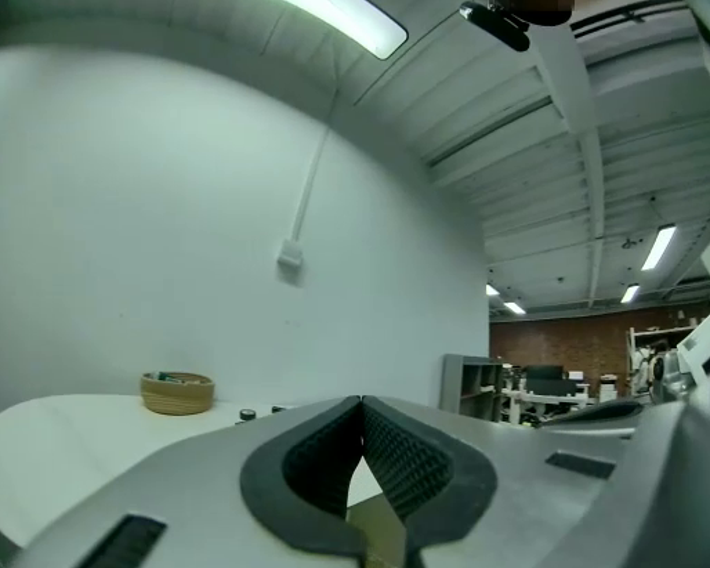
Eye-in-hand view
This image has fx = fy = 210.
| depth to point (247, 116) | 833 millimeters |
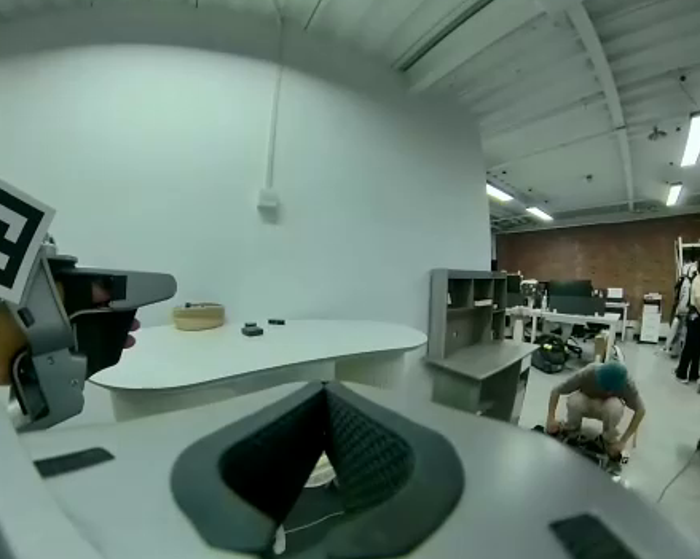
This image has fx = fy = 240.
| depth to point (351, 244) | 1398 millimeters |
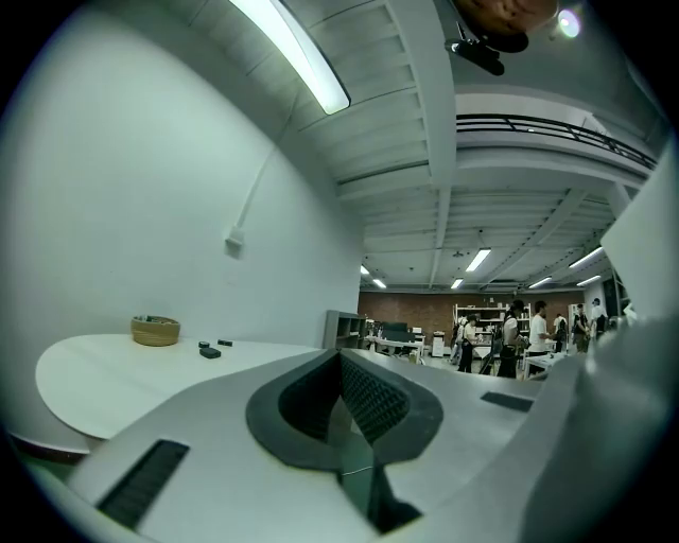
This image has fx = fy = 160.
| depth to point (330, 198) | 1834 millimeters |
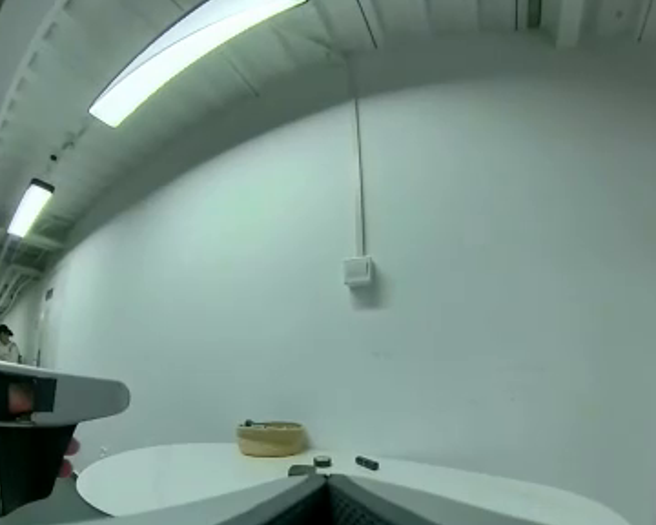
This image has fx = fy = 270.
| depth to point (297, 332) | 981 millimeters |
